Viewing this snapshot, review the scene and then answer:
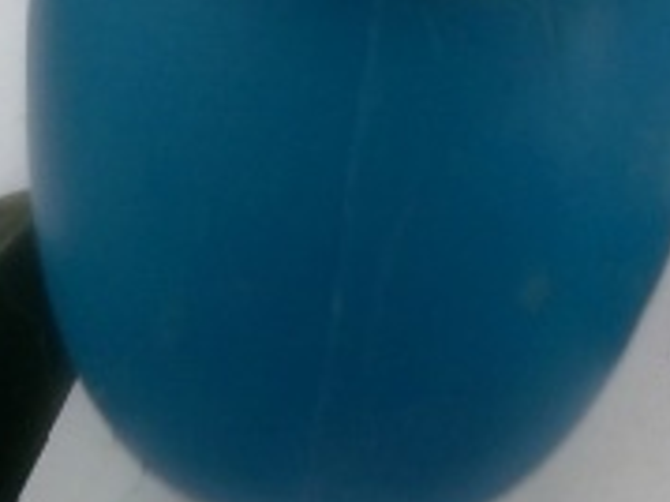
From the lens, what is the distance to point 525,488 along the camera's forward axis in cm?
20.6

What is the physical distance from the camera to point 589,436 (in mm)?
210

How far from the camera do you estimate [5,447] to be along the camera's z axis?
0.083m

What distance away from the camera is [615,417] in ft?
0.692
